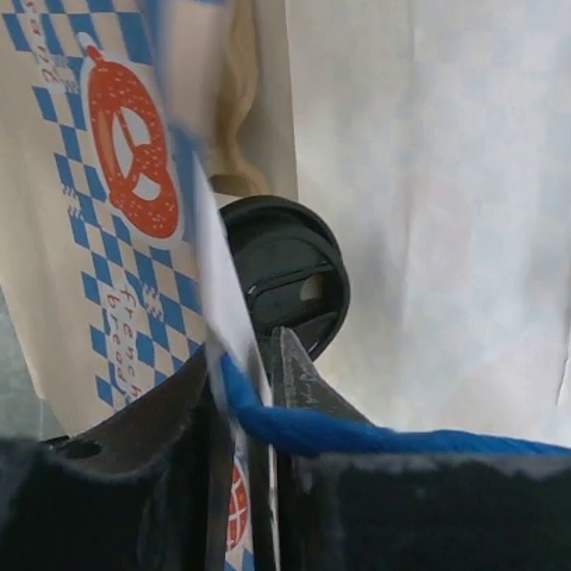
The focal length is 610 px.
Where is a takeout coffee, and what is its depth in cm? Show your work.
Location: (284, 270)
Endpoints: (268, 196), (317, 355)
Size in pixels = √((317 − 268)² + (355 − 196)²) = 166 px
Actual size ≈ 7.6 cm
Depth = focal length × actual size / size in pixels = 610 × 7.6 / 166 = 27.9 cm
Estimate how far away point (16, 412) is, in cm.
34.8
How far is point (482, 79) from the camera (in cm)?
19.3
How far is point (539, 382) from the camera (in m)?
0.216
